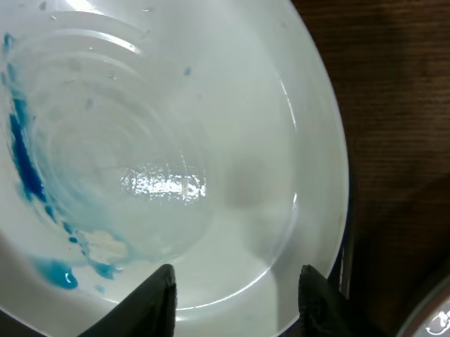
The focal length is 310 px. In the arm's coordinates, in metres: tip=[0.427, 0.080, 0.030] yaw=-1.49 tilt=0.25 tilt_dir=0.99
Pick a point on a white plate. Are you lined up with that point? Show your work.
White plate: pixel (142, 136)
Where the gripper would land: (253, 229)
Gap right in the picture ≈ -0.046 m
Gap up in the picture ≈ 0.037 m
Picture right, in the arm's axes = (cos(yaw), sin(yaw)) = (cos(-1.49), sin(-1.49)) = (0.081, -0.997)
Picture up, in the arm's axes = (-sin(yaw), cos(yaw)) = (0.997, 0.081)
Move = gap right × picture right + gap up × picture up = -0.046 × (0.081, -0.997) + 0.037 × (0.997, 0.081) = (0.033, 0.049) m
Goal = tip + move = (0.427, 0.080) + (0.033, 0.049) = (0.460, 0.129) m
Length of the move = √(0.033² + 0.049²) = 0.059 m
Lined up (within 0.02 m)? 0.059 ≥ 0.02, so no
